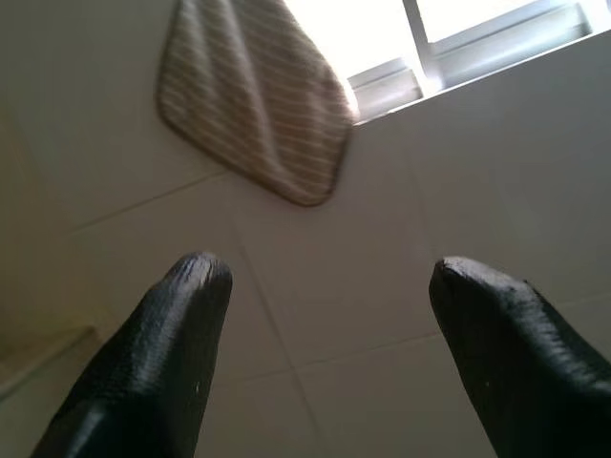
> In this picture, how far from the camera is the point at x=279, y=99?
15.6 in
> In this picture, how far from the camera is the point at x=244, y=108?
15.6 in
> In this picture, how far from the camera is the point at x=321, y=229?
16.6 in
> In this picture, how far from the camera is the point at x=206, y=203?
17.2 in
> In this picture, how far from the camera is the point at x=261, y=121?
15.5 in
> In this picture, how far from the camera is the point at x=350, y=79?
18.2 in
